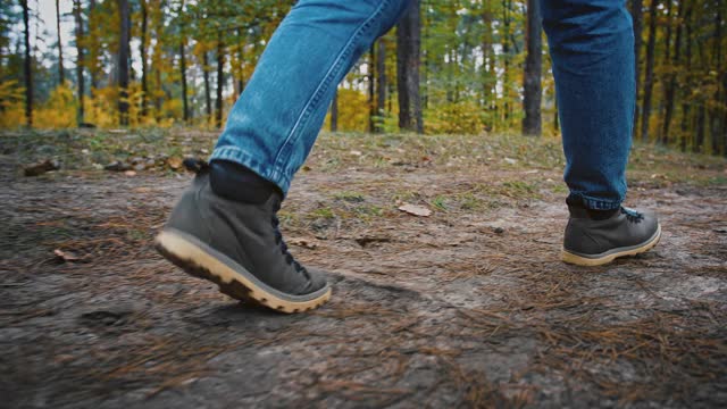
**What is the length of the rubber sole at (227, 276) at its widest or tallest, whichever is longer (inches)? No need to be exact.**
Approx. 11 inches.

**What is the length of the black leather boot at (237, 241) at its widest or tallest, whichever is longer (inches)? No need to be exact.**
Approx. 11 inches.

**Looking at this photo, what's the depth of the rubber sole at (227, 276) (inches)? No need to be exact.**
Approx. 34 inches.

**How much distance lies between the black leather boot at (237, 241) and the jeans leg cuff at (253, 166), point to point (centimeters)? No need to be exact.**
Approx. 13 centimeters.

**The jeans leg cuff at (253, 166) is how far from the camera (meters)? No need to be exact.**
Approx. 0.86 meters.

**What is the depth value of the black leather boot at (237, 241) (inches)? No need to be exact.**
Approx. 35 inches.

